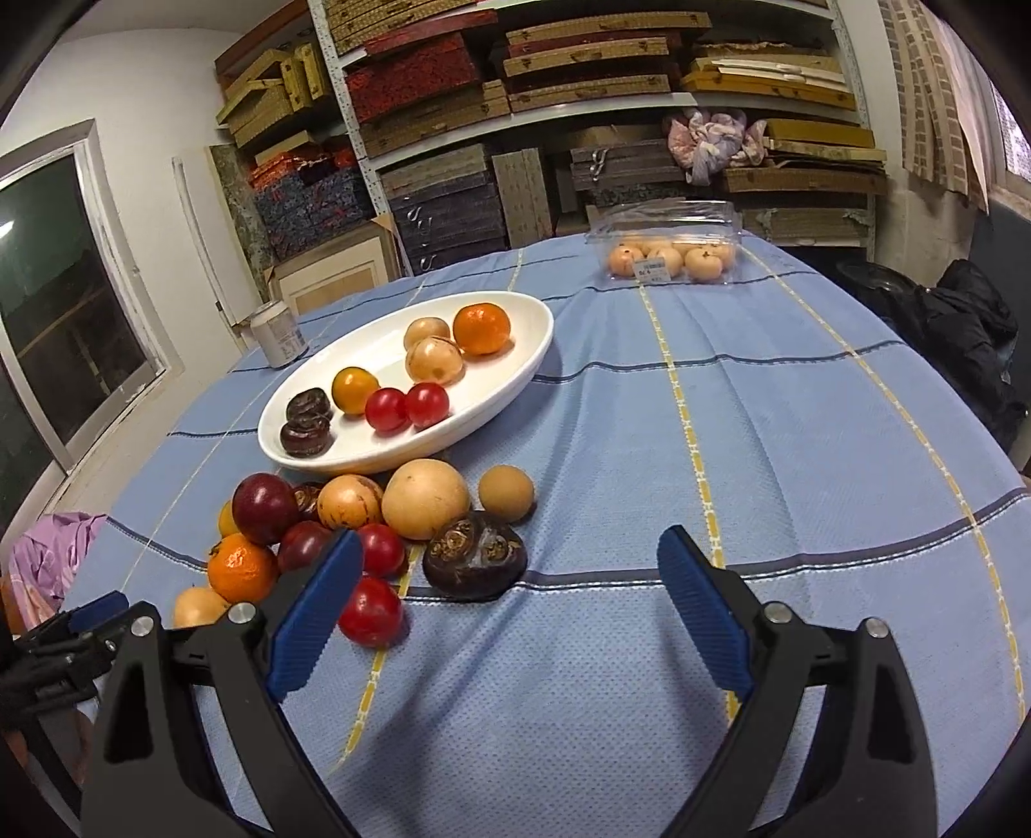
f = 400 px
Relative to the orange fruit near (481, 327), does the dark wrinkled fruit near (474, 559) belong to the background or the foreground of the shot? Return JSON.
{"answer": "the foreground"}
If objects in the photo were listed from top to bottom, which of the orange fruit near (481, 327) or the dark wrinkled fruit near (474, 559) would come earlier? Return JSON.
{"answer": "the orange fruit"}
